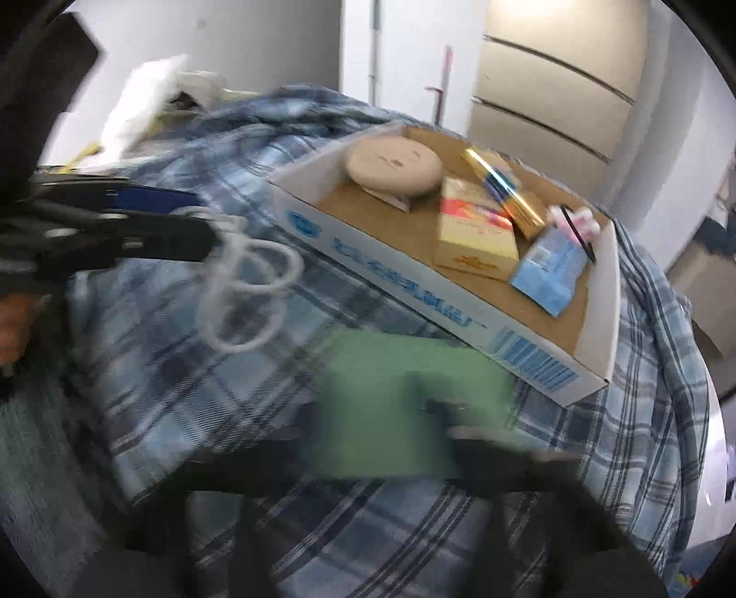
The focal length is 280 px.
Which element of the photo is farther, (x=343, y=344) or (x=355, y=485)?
(x=343, y=344)

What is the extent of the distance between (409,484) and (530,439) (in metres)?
0.071

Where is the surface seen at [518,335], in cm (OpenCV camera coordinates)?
(7.4, 1.4, 12.3)

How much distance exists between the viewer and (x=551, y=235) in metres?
0.183

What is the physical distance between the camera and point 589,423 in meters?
0.124

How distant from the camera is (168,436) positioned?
112 mm

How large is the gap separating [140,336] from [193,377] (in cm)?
5.7

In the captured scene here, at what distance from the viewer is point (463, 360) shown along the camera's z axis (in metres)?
0.148

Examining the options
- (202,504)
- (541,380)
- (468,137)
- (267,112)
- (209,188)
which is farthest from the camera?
(468,137)

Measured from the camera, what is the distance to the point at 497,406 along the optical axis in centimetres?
13.5

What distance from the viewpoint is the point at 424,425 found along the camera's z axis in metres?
0.127

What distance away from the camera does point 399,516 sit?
0.333 ft

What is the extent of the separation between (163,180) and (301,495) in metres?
0.321

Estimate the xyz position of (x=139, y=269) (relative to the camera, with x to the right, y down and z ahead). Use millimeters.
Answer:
(-190, -31, 178)

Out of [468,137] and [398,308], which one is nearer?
[398,308]

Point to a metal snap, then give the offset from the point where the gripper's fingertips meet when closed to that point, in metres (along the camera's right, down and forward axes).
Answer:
(399,399), offset (0.015, 0.009, 0.005)

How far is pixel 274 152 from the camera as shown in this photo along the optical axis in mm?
280

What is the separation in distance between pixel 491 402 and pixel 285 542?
125mm
